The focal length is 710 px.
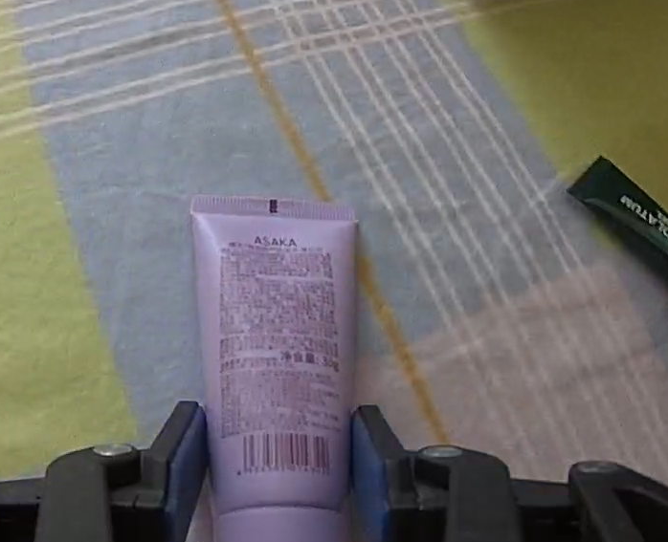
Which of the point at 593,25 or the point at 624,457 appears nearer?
the point at 624,457

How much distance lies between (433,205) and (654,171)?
88 millimetres

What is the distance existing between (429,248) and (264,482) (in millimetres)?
93

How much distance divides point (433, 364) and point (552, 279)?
0.158ft

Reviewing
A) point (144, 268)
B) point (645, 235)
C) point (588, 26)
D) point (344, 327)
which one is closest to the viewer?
point (344, 327)

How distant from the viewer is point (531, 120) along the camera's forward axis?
0.23 m

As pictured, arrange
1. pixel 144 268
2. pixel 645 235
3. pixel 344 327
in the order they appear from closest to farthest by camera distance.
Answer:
pixel 344 327 < pixel 144 268 < pixel 645 235

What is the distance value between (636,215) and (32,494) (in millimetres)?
190

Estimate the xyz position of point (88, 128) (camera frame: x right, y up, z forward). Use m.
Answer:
(-0.074, 0.043, 0.203)

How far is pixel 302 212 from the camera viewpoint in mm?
180

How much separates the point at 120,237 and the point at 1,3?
0.342 feet

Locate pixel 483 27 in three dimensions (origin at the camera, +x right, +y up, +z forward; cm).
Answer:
(5.6, 8.9, 24.8)

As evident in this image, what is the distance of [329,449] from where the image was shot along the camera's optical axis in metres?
0.14

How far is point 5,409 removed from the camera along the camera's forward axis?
16.5 centimetres

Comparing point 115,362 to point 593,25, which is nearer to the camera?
point 115,362

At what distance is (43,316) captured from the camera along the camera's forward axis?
0.582ft

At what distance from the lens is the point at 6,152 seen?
0.640 ft

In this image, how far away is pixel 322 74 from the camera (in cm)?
22.6

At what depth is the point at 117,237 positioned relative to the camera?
190 millimetres

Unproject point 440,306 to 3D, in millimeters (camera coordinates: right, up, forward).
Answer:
(30, -10, 199)

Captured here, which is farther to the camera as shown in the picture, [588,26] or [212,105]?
[588,26]

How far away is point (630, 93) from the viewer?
0.813ft

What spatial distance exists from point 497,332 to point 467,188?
4.6cm
